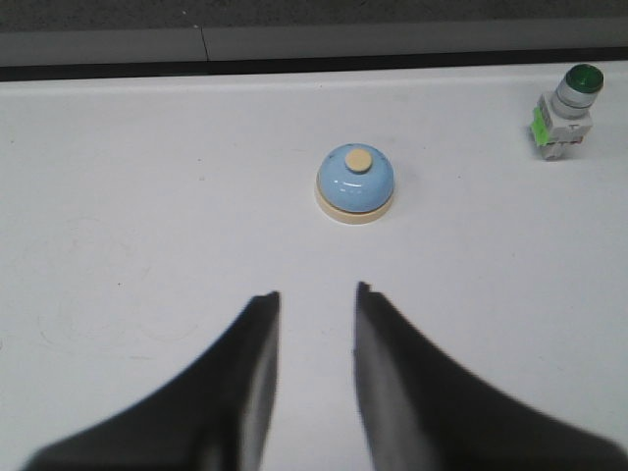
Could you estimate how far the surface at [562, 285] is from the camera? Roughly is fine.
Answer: Estimated at 14 inches.
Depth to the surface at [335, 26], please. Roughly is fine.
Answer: 16 inches, roughly.
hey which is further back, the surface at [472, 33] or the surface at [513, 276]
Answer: Probably the surface at [472, 33].
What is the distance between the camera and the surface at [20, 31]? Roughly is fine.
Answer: Roughly 16 inches.
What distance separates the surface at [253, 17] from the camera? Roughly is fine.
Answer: Roughly 16 inches.
